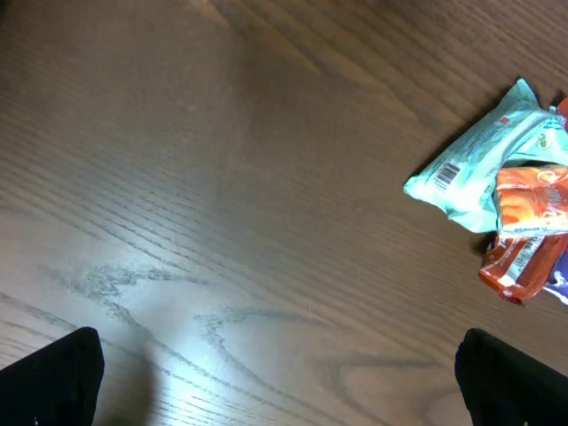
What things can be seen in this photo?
several wrapped snacks, a wooden surface, two black gripper fingers
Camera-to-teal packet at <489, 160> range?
The distance between the lens and the teal packet at <489, 160> is 27.7 cm.
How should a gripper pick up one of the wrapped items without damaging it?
Close gently on its sides so the wrapper and its contents aren't crushed.
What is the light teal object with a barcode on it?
a snack packet
